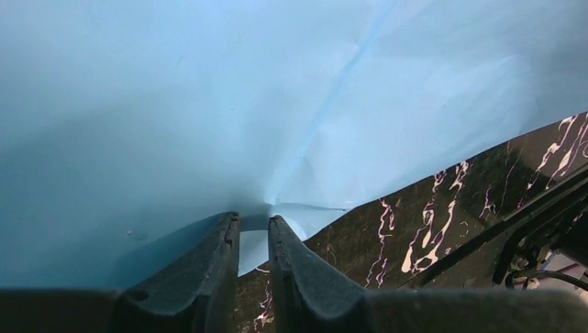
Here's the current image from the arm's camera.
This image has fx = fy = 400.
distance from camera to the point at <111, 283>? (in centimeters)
Approximately 12.5 cm

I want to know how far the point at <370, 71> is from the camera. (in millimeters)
Approximately 148 mm

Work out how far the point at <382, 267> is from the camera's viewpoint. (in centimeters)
Approximately 24.4 cm

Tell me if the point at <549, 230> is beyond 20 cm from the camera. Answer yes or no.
Yes

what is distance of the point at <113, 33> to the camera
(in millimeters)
Approximately 89 mm

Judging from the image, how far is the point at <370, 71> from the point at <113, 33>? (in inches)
Approximately 3.6 in

